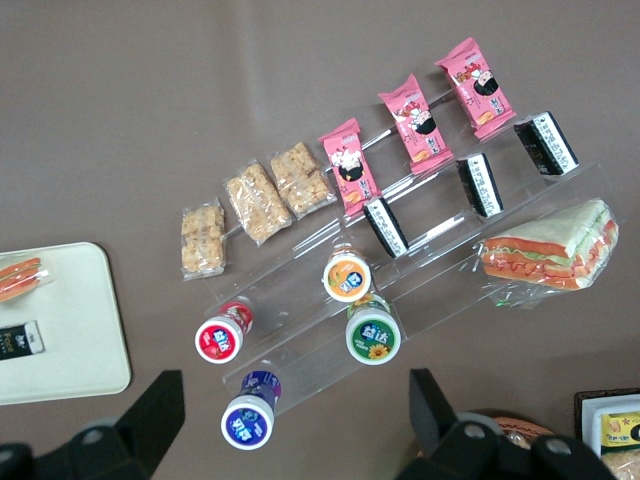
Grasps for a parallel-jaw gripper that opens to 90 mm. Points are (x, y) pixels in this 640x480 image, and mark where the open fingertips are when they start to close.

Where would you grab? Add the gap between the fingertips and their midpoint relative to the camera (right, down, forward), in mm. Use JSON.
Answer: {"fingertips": [[201, 314], [248, 351]], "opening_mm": 76, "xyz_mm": [-127, 118, 493]}

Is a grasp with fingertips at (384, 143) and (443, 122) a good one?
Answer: Yes

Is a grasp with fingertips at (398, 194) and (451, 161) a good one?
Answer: No

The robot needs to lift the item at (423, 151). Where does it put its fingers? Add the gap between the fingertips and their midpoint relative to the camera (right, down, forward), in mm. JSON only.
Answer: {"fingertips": [[392, 144], [436, 120]], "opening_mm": 70, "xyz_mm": [128, -154, 547]}

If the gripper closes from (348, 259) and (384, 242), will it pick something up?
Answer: No

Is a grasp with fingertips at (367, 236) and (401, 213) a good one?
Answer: Yes

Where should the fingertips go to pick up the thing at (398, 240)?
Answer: [[366, 235], [402, 215]]

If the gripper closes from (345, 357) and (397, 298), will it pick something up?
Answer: Yes

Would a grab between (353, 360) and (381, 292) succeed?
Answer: Yes

